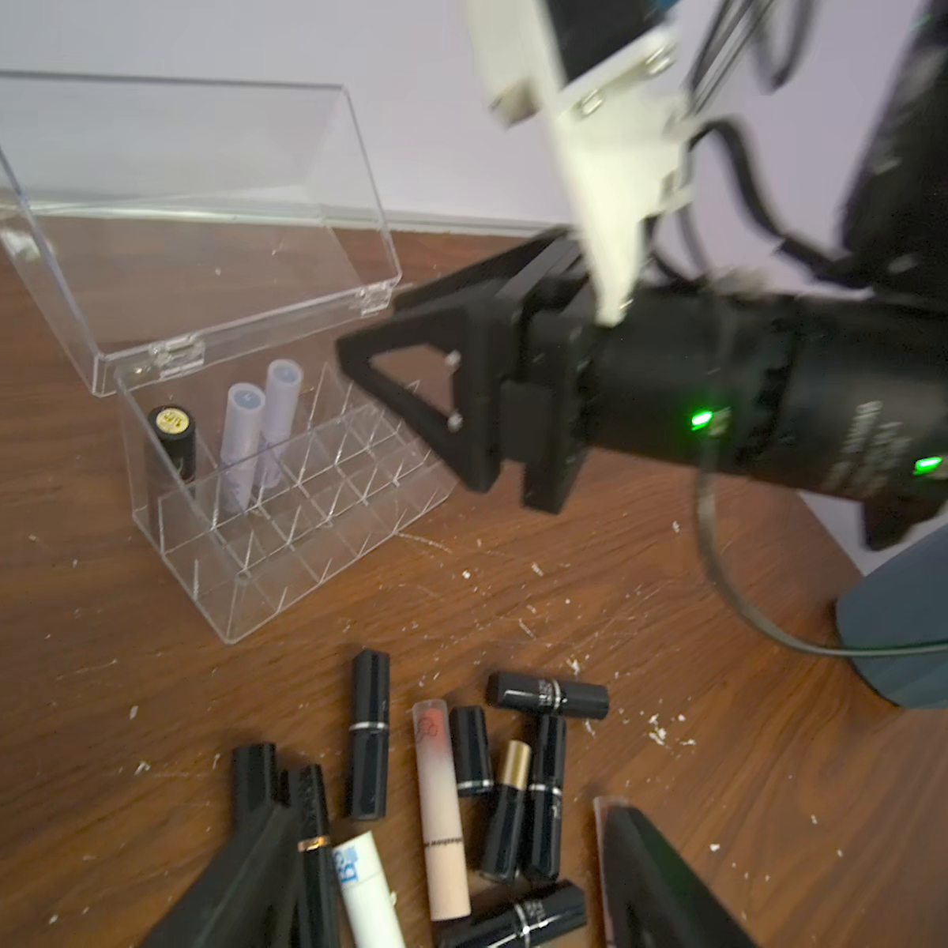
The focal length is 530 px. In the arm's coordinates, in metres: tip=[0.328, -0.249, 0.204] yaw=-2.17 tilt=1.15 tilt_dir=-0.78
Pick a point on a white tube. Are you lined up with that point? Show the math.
White tube: pixel (360, 874)
Where the gripper would land if lowered straight down: (278, 892)
Error right in the image ≈ 0.031 m
Error up in the image ≈ 0.006 m
Image right, in the arm's axes = (cos(yaw), sin(yaw)) = (cos(-2.17), sin(-2.17)) = (-0.564, -0.826)
Image up, in the arm's axes = (-sin(yaw), cos(yaw)) = (0.826, -0.564)
Move = error right * image right + error up * image up = 0.031 * (-0.564, -0.826) + 0.006 * (0.826, -0.564) = (-0.013, -0.029) m
Goal = tip + move = (0.328, -0.249) + (-0.013, -0.029) = (0.315, -0.278) m
Length of the move = sqrt((-0.013)^2 + (-0.029)^2) = 0.032 m
Lined up (within 0.02 m)? 0.032 >= 0.02, so no
